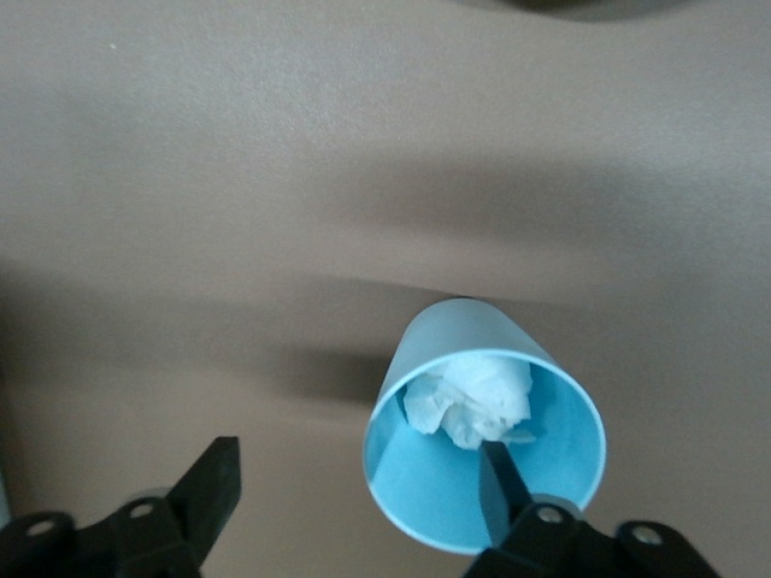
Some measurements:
Work out how much the end effector should move sideways and vertically to point at the sky-blue cup. I need it in centimetres. Reply in plain English.
Answer: Pointing the fingers straight at the sky-blue cup calls for a shift of 2.3 centimeters to the right and 0.6 centimeters down.
Find the depth of the sky-blue cup. I need it in centimetres. Reply in plain English.
Answer: The range from the camera to the sky-blue cup is 17.2 centimeters.
